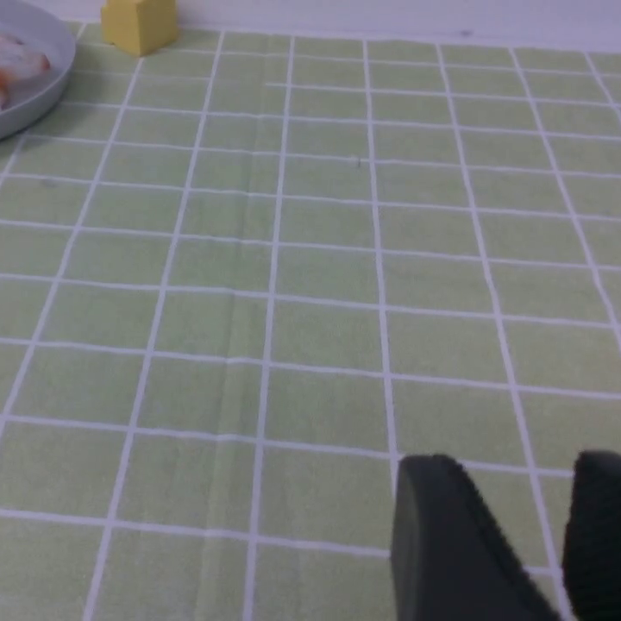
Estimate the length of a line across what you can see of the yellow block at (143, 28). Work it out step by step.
Physical size: about 4.9 cm
Opposite edges: (102, 28), (177, 28)
Apparent size = 177 - 102 = 75 px
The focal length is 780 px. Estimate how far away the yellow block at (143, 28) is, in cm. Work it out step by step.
Distance from the camera = focal length * physical size / apparent size = 780 * 4.9 / 75 = 51.0 cm
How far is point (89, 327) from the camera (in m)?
0.325
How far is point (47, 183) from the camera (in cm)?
40.0
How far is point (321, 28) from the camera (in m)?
0.530
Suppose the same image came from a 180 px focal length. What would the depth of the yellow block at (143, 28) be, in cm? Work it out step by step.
Distance from the camera = focal length * physical size / apparent size = 180 * 4.9 / 75 = 11.8 cm
